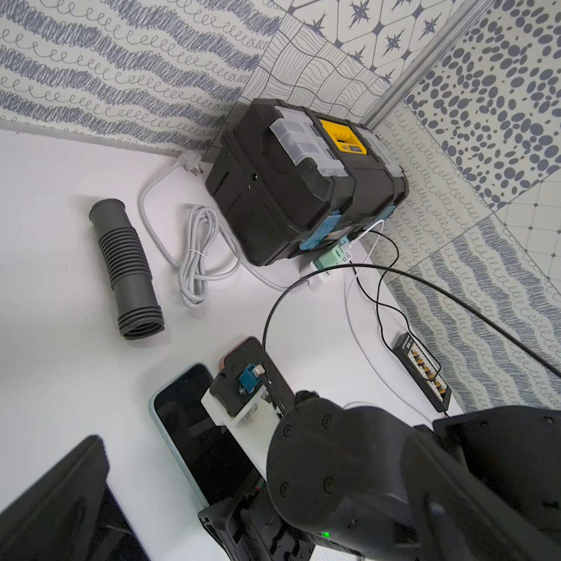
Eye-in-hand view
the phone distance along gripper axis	6 in.
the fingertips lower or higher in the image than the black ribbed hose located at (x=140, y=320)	Lower.
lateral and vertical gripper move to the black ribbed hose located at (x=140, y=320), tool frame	Left by 5 in, down by 4 in.
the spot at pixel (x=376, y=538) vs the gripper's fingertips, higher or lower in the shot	Lower.
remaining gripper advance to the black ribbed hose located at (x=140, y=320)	8 in.
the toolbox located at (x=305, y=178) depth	17 in.
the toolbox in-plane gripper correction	Right by 3 in, up by 0 in.
